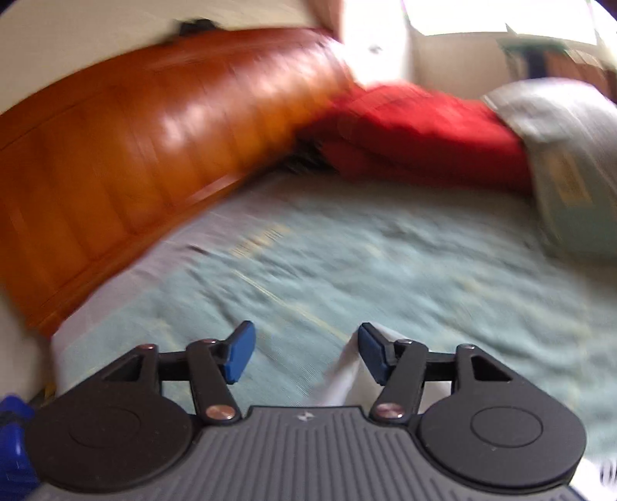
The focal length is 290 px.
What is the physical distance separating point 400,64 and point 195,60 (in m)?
1.610

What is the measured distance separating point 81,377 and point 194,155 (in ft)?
2.024

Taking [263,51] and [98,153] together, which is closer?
[98,153]

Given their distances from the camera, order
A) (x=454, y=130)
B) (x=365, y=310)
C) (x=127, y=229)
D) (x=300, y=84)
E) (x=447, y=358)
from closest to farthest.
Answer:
(x=447, y=358) → (x=365, y=310) → (x=454, y=130) → (x=127, y=229) → (x=300, y=84)

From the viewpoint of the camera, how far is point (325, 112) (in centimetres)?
70.9

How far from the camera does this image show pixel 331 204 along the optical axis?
61.1 centimetres

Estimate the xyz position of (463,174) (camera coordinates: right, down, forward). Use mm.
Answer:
(323, -175, 506)

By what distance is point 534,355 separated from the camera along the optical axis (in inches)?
7.98

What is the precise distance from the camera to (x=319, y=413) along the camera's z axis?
6.2cm

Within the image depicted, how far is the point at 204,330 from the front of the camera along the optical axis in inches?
13.93

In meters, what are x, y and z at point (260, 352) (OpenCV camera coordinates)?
(-0.049, 0.100, 0.302)

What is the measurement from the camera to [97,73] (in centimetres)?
48.1

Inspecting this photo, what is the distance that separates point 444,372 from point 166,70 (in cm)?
89.1

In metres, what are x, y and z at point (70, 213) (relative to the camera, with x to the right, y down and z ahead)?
(-0.558, -0.112, 0.508)

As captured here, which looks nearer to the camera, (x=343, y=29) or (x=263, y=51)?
(x=263, y=51)

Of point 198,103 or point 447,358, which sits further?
point 198,103

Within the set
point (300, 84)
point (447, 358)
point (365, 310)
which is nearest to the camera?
point (447, 358)

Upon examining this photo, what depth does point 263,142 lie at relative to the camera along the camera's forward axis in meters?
0.861

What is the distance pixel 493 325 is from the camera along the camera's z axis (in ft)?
0.827

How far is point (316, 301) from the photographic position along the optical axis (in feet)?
1.163

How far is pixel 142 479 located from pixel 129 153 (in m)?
0.757

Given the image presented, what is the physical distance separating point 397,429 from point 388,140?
0.632 meters

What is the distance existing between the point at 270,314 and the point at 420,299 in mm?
182
